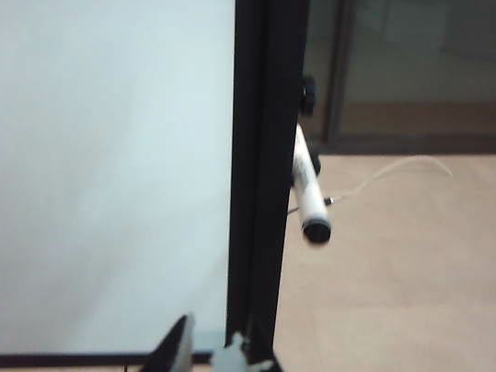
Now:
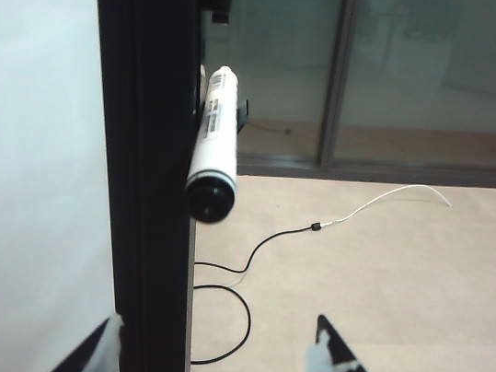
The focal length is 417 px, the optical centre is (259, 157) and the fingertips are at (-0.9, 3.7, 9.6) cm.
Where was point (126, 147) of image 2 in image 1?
[247, 193]
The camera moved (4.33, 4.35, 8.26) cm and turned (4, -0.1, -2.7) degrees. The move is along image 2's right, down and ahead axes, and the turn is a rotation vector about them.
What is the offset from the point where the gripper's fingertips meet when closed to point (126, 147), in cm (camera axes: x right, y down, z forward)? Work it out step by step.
Same point in image 1: (247, 193)
Lens distortion: small
Corrected for the turn = (247, 193) rotated by (-4, 0.1, 2.7) degrees = (245, 222)
Disparity in x = 245 - 126 = 119 px
Pixels from centre = 245 - 259 = -14 px
Depth = (focal length * move right - pixels from centre * move ahead) / disparity = (417 * 4.33 - (-14) * 8.26) / 119 = (1805.61 - (-115.64)) / 119 = 1921.25 / 119 = 16.1 cm
Right of the camera = (x - centre x) * depth / focal length = (126 - 259) * 16.1 / 417 = -5.1 cm
Down from the camera = (y - centre y) * depth / focal length = (147 - 157) * 16.1 / 417 = -0.4 cm
From the fingertips = (right, down, depth) - fingertips = (-5.1, -0.4, 16.1) - (-0.9, 3.7, 9.6) = (-4.2, -4.1, 6.5) cm
Would closing now pinch that exact spot? no
